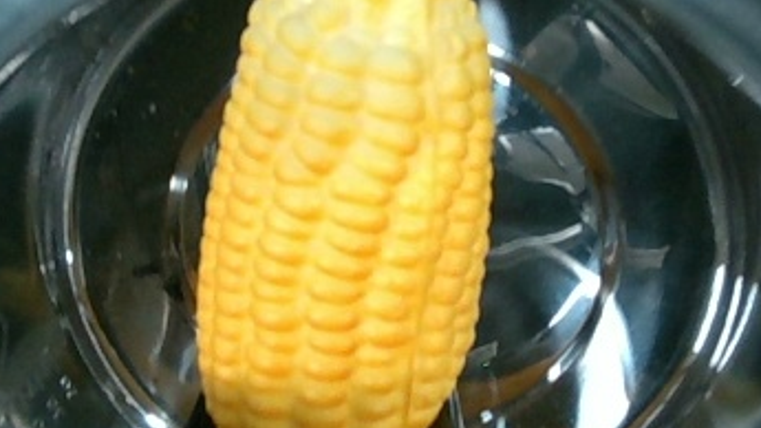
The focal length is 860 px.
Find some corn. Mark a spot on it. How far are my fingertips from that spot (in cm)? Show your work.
Where the fingertips would meet: at (330, 415), depth ≈ 16.4 cm
Corn: at (347, 212), depth ≈ 11.4 cm
Forward = object depth − fingertip depth = 11.4 − 16.4 = -5.0 cm
Right of the fingertips ≈ 0.6 cm
Down from the fingertips ≈ -4.5 cm
Total distance = √(forward² + right² + down²) = √((-5.0)² + 0.6² + (-4.5)²) = 6.8 cm
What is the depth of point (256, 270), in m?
0.119
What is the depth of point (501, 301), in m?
0.243
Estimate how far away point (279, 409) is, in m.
0.123
